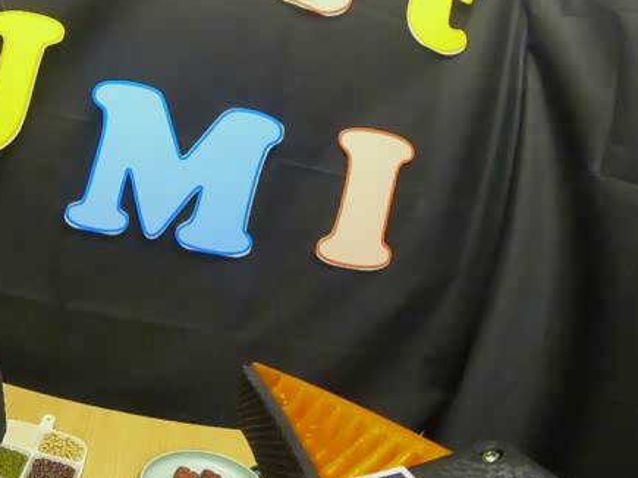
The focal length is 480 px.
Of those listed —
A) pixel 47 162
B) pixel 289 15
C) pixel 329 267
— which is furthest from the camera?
pixel 329 267

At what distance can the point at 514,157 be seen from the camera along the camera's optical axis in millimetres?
1012

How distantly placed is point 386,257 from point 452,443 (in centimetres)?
47.9

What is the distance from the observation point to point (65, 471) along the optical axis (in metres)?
0.541

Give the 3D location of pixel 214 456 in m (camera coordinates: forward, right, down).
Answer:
(0.698, -0.131, 0.406)

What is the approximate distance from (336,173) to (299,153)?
0.288 feet

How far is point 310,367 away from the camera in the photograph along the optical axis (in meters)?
0.985

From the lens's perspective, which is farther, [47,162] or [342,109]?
[342,109]

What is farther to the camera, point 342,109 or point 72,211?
point 342,109

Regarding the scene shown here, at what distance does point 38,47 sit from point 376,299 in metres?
0.852

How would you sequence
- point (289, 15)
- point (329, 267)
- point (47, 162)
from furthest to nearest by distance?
point (329, 267)
point (289, 15)
point (47, 162)

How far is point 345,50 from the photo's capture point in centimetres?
87.8

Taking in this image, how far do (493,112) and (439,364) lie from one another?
644 mm

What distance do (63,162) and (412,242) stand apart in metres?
0.717

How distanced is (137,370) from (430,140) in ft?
2.590

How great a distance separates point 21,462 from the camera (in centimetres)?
51.3

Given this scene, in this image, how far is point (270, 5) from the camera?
31.41 inches

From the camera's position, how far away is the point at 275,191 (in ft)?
2.854

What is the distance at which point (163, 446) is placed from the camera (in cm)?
70.2

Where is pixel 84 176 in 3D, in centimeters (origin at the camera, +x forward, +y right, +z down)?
(71.9, -38.8, -11.6)

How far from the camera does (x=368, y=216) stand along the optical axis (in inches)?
37.66

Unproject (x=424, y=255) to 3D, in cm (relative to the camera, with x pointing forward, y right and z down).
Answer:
(103.3, 23.7, 4.6)

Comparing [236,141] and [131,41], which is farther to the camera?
[236,141]
